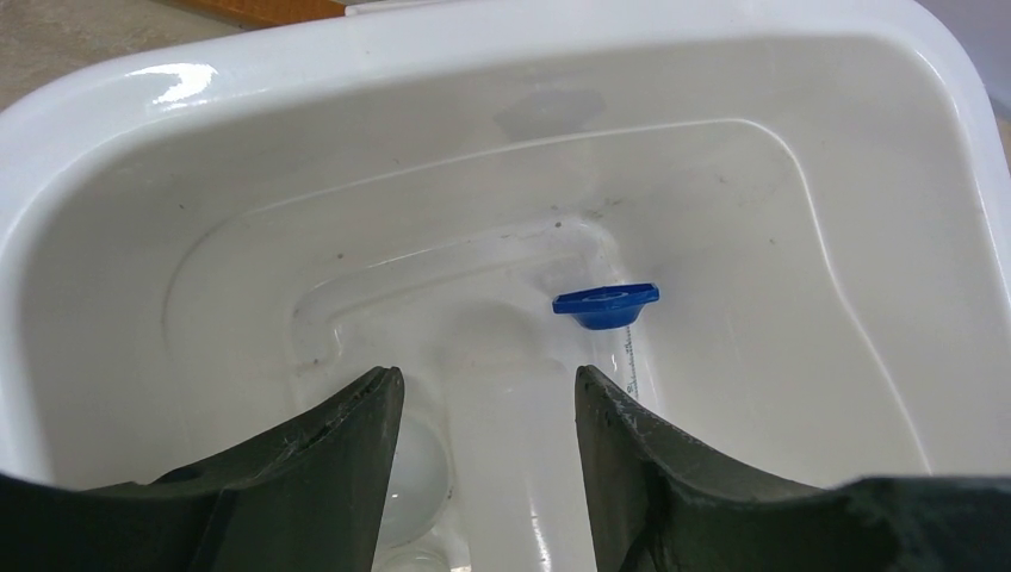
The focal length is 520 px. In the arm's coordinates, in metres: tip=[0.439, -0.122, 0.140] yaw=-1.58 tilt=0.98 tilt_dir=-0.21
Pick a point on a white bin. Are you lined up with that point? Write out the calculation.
White bin: at (212, 163)
Going straight down, the gripper lands at: (429, 361)
Gap right in the image ≈ -0.070 m
Gap up in the image ≈ 0.048 m
Image right, in the arm's axes = (cos(yaw), sin(yaw)) = (cos(-1.58), sin(-1.58)) = (-0.009, -1.000)
Image up, in the arm's axes = (-sin(yaw), cos(yaw)) = (1.000, -0.009)
Move = gap right · image right + gap up · image up = -0.070 · (-0.009, -1.000) + 0.048 · (1.000, -0.009) = (0.049, 0.070) m
Target = tip + move = (0.439, -0.122) + (0.049, 0.070) = (0.488, -0.052) m
Length of the move = √(0.049² + 0.070²) = 0.085 m
Lined up (within 0.02 m)? 0.085 ≥ 0.02, so no
